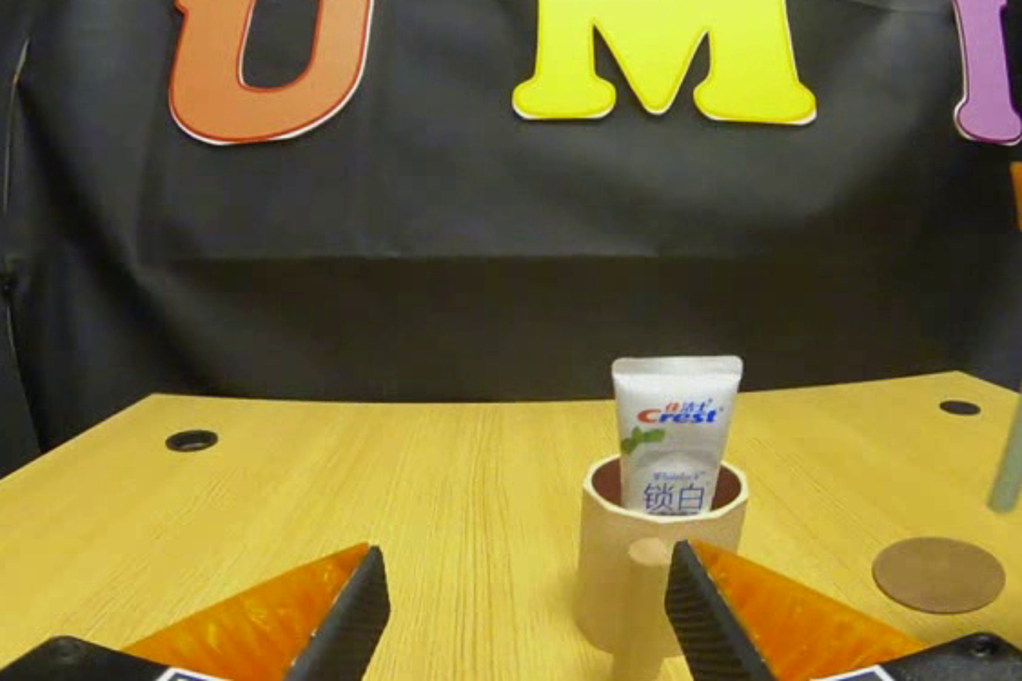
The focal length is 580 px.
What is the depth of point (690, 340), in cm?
62.4
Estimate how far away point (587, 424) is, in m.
0.560
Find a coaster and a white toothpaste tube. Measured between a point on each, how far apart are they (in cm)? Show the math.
Coaster: at (933, 572), depth ≈ 25.5 cm
White toothpaste tube: at (676, 391), depth ≈ 19.1 cm
Gap in the image plane ≈ 23.9 cm
Depth gap = 25.5 - 19.1 = 6.4 cm
Total distance = sqrt(gap in the image plane^2 + depth gap^2) = sqrt(23.9^2 + 6.4^2) = 24.7 cm
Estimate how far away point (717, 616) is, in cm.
10.2
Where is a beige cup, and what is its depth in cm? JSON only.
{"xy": [627, 536], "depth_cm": 21.1}
